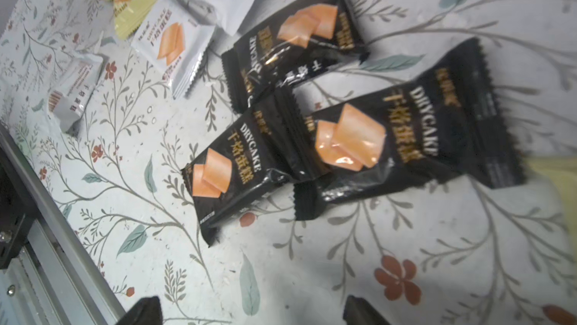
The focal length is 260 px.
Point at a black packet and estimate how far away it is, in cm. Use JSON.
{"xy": [263, 59], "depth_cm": 14.7}
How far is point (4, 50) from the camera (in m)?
0.42
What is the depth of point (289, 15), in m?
0.15
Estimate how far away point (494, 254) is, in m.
0.10
